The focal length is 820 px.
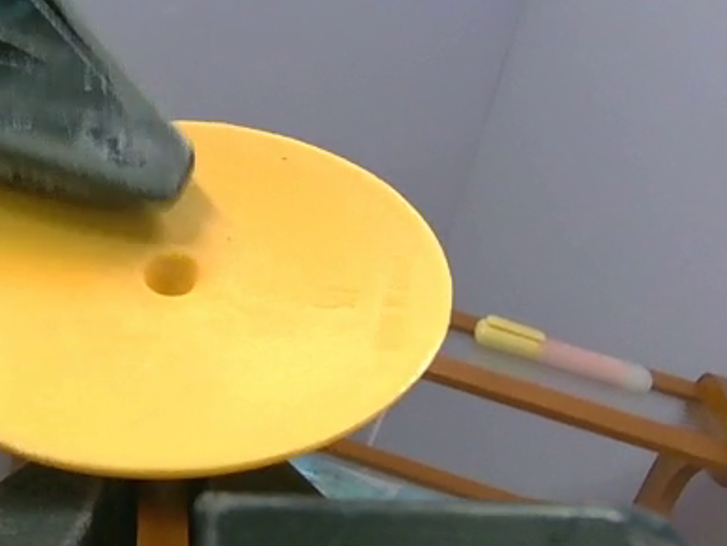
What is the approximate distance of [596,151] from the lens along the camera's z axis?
72.4 cm

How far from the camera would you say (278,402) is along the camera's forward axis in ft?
0.295

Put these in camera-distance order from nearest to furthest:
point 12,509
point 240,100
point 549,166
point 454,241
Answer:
point 12,509 → point 240,100 → point 549,166 → point 454,241

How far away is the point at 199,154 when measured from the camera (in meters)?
0.128

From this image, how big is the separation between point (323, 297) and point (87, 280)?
0.102 feet

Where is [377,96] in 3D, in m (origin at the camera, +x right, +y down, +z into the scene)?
(0.010, -0.156, 0.740)

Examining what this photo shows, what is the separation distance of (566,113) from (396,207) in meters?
0.661

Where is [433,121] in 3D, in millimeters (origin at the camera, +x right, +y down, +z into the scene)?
(62, -142, 789)

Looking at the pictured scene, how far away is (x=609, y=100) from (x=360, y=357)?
2.179 ft

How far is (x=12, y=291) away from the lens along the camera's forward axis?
99 mm

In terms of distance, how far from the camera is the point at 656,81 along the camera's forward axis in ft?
2.232

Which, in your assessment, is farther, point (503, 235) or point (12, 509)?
point (503, 235)

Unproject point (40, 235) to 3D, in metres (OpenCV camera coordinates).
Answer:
(-0.045, -0.005, 0.109)

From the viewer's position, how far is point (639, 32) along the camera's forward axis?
2.266 feet

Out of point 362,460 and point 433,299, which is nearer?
point 433,299

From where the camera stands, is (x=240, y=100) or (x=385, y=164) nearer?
(x=240, y=100)

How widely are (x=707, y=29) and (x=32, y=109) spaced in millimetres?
626

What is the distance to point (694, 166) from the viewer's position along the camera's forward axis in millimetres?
655

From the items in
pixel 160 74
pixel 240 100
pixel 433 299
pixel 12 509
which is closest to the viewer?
pixel 12 509

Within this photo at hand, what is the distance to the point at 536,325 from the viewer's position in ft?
2.533

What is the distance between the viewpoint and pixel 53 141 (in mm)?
113

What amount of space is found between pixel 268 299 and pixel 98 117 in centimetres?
4.2

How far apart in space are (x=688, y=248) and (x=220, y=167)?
591 millimetres
